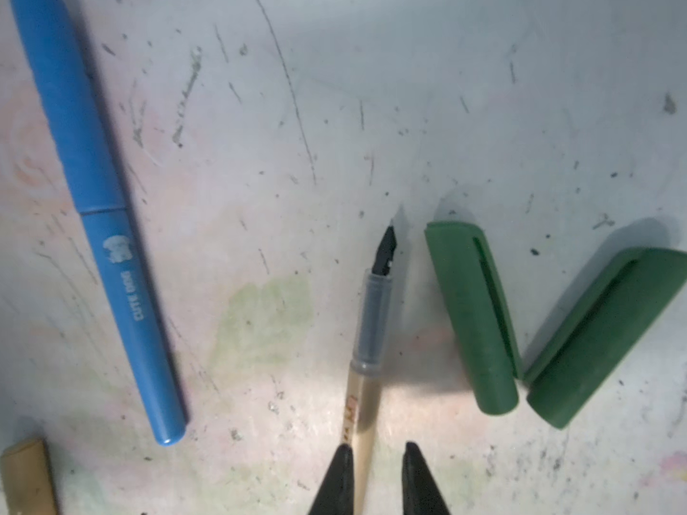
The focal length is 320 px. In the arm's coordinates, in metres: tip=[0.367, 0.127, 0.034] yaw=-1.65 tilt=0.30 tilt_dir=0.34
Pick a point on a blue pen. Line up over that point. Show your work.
Blue pen: pixel (41, 14)
Spot straight below the gripper: (378, 417)
Error right in the picture ≈ -0.096 m
Error up in the picture ≈ 0.117 m
Picture right, in the arm's axes = (cos(yaw), sin(yaw)) = (cos(-1.65), sin(-1.65)) = (-0.079, -0.997)
Picture up, in the arm's axes = (-sin(yaw), cos(yaw)) = (0.997, -0.079)
Move = error right · picture right + error up · picture up = -0.096 · (-0.079, -0.997) + 0.117 · (0.997, -0.079) = (0.124, 0.086) m
Goal = tip + move = (0.367, 0.127) + (0.124, 0.086) = (0.491, 0.213) m
Distance to move = √(0.124² + 0.086²) = 0.151 m
Already lined up (within 0.02 m)? 0.151 ≥ 0.02, so no
